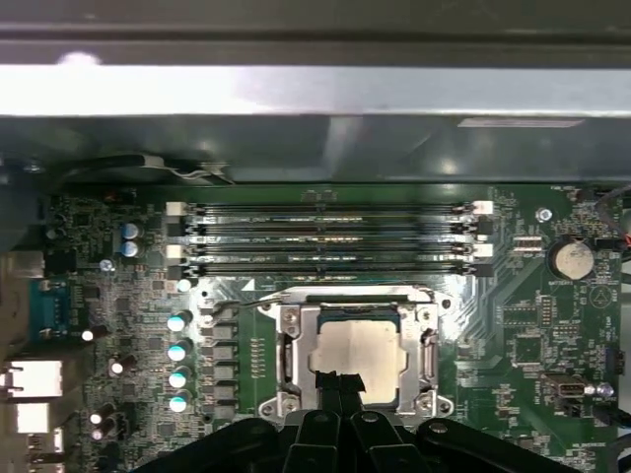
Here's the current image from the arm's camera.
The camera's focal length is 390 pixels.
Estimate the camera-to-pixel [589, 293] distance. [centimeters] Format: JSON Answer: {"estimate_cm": 21.0}
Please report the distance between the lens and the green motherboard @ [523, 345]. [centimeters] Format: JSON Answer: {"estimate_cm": 21.0}
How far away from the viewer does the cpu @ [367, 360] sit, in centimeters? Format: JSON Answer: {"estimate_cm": 20.0}
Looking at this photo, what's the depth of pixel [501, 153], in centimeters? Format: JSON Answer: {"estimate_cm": 13.8}
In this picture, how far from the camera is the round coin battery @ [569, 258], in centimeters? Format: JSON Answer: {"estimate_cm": 20.3}
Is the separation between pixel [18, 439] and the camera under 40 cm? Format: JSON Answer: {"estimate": true}
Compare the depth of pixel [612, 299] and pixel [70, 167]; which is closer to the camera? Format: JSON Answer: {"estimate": "pixel [70, 167]"}
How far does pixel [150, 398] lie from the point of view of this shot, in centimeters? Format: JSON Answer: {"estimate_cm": 20.7}
